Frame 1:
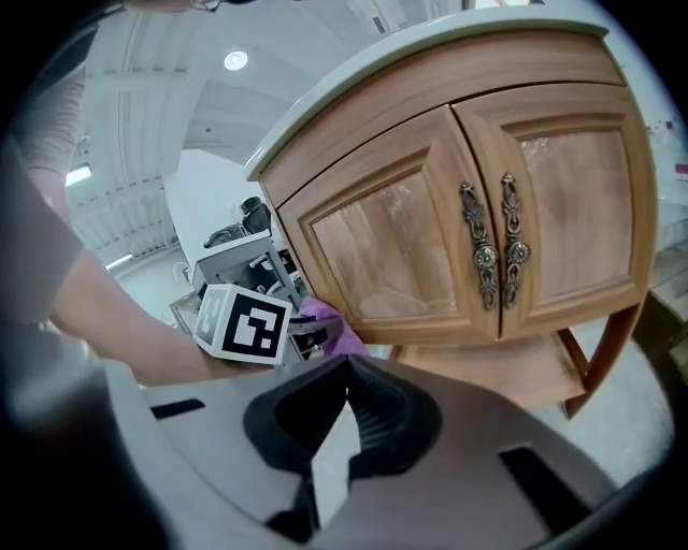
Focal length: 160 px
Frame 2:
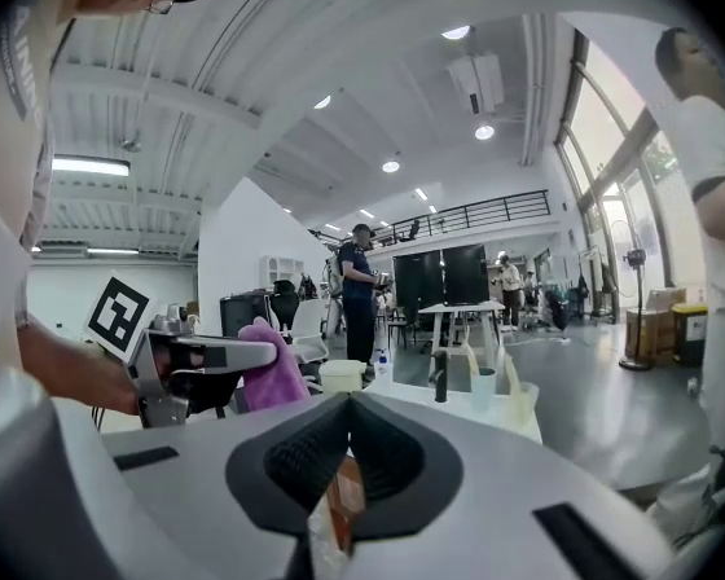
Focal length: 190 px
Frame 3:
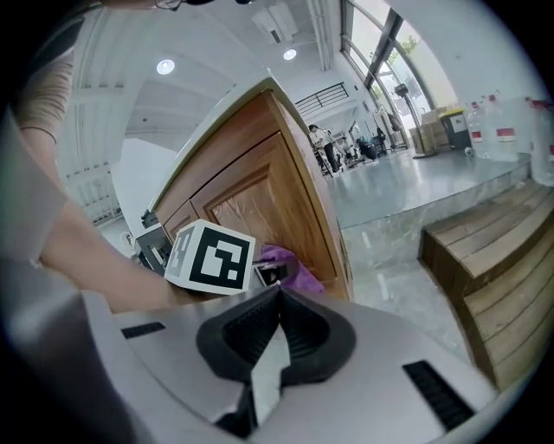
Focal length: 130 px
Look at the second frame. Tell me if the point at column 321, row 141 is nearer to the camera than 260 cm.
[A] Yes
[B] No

[B]

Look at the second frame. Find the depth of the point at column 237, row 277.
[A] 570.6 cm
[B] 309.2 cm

[B]

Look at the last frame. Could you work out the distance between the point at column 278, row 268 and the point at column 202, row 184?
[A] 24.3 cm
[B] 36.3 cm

[A]

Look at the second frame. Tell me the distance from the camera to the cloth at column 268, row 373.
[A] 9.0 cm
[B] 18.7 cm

[B]

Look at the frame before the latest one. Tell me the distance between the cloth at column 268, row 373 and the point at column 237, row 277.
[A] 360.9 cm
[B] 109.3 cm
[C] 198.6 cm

[A]

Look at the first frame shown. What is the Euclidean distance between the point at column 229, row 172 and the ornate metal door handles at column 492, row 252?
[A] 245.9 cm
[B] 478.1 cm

[B]

